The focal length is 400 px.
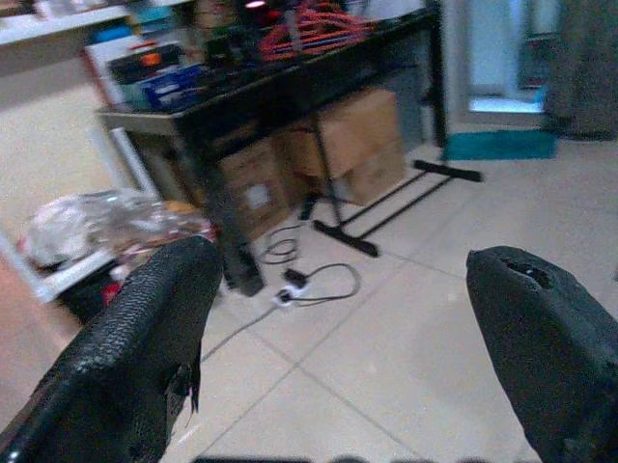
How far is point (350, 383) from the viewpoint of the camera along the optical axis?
40.48 inches

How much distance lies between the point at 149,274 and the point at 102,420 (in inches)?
1.01

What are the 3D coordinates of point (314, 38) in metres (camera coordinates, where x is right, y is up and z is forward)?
(-0.002, 0.576, 1.167)

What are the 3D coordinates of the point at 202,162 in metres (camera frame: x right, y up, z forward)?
(-0.331, 0.203, 1.156)

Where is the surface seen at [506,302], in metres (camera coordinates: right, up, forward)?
(0.039, -0.015, 0.081)

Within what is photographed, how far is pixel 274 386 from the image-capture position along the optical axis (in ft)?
3.512

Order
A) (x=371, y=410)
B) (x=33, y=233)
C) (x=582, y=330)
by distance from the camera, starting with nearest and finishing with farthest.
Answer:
(x=582, y=330) → (x=371, y=410) → (x=33, y=233)

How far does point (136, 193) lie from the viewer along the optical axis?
4.704 feet

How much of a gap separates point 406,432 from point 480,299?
3.075 ft

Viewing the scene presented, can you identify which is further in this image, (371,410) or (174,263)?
(371,410)

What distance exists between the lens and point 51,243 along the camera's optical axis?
52.04 inches

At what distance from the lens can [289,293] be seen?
50.60 inches

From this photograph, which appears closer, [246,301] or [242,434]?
[242,434]

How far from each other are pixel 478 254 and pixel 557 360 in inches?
1.46

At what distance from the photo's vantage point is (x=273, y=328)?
123.9 cm

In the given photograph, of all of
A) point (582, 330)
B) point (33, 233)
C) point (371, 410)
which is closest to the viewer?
point (582, 330)

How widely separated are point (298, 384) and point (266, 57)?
984 millimetres

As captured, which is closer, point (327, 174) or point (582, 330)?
point (582, 330)

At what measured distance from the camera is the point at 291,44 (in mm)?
1187

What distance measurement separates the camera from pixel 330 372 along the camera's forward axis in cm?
106.4

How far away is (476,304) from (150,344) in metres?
0.074

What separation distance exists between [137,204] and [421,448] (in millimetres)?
1060

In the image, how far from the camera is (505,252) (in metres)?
0.099
